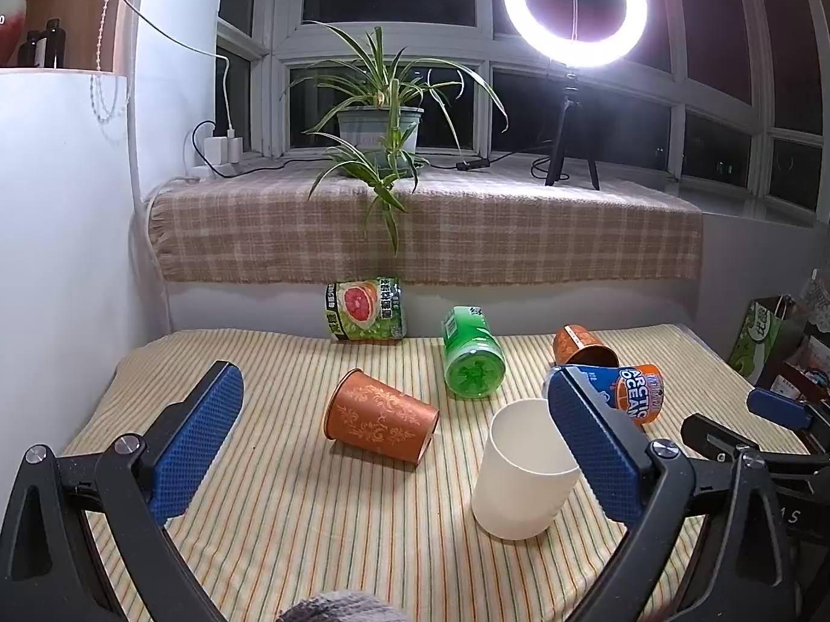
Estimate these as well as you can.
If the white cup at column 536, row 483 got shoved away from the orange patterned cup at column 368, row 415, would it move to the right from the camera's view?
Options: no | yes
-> yes
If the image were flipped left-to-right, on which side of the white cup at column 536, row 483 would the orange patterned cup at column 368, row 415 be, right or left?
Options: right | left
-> right
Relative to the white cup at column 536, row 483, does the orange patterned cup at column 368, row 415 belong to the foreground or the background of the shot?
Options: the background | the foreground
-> the background
